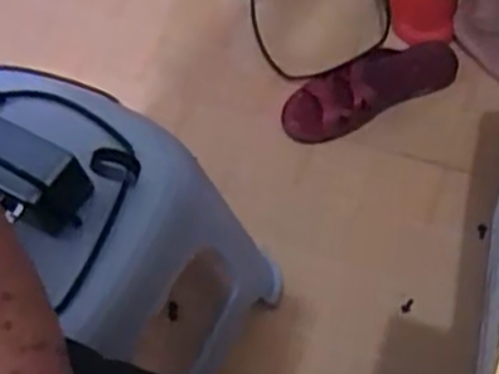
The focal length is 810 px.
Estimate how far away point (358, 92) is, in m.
0.983
